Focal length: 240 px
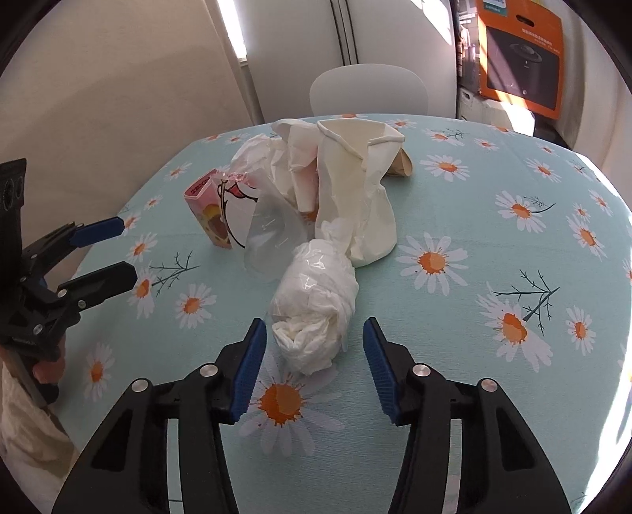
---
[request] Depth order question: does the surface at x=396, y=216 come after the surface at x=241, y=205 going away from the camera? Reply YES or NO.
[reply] YES
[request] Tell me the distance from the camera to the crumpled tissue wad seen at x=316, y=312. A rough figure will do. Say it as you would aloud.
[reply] Eleven centimetres
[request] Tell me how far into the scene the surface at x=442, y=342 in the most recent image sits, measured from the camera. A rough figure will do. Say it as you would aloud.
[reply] Twelve centimetres
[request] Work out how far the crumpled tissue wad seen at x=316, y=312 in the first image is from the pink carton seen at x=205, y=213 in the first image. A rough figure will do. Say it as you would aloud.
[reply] Twelve centimetres
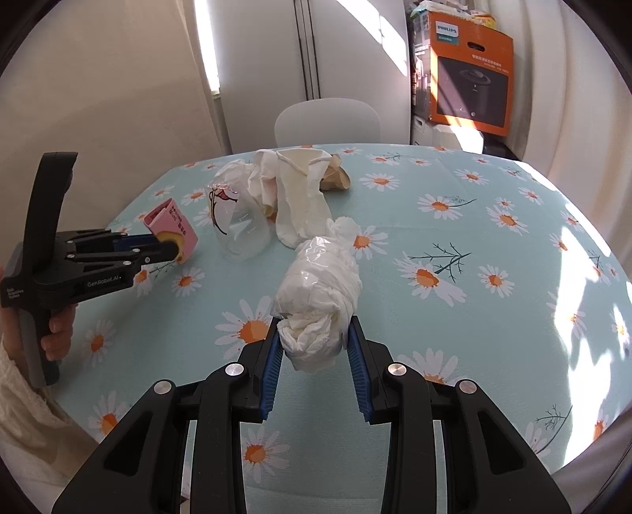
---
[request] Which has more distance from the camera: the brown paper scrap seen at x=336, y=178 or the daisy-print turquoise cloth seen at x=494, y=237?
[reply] The brown paper scrap
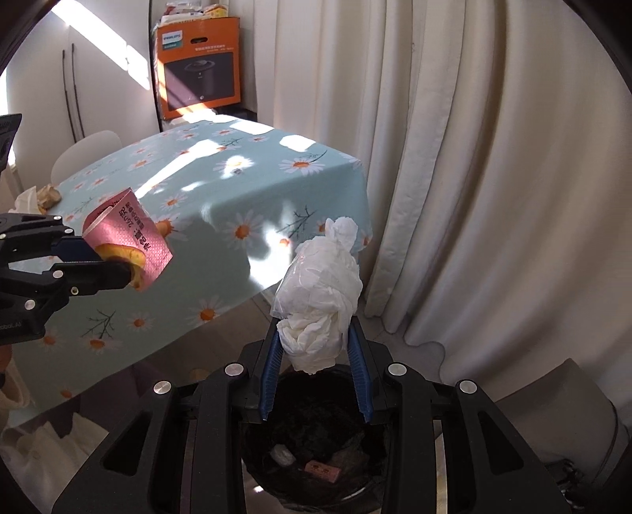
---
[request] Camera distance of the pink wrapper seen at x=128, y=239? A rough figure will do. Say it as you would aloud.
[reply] Eleven centimetres
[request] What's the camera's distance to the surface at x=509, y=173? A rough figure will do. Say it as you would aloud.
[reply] Thirty-seven centimetres
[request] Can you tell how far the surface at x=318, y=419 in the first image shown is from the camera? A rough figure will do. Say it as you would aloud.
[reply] Eleven centimetres
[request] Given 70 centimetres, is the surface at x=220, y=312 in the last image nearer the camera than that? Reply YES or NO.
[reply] YES
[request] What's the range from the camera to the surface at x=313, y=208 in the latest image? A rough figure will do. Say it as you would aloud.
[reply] Thirty-four centimetres
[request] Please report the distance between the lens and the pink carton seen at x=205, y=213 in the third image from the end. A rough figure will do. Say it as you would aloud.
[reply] Seventeen centimetres
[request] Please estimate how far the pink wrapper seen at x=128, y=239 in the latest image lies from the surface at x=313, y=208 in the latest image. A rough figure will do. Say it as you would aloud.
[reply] Twenty-seven centimetres
